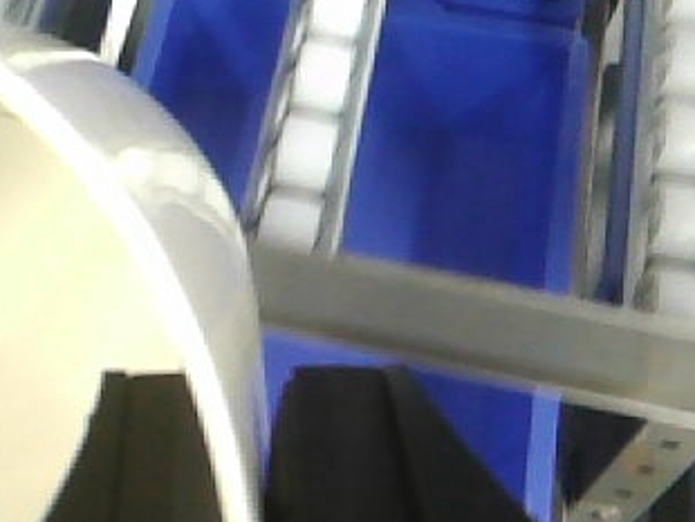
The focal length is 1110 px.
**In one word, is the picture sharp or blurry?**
Blurry

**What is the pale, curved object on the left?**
It looks like a pale round vessel, such as a cup or bowl, seen close up by its rim.

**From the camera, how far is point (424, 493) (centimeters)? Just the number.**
9.3

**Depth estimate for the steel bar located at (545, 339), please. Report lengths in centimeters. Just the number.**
45.5

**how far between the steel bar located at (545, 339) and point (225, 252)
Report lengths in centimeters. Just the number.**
34.8

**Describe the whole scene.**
A black gripper is at the bottom, with a cream-coloured rounded item close to the camera on the left. Behind it is a rack with blue plastic bins and tracks of white rollers. A grey metal bar runs across the front of the rack.

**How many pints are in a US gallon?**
Eight pints

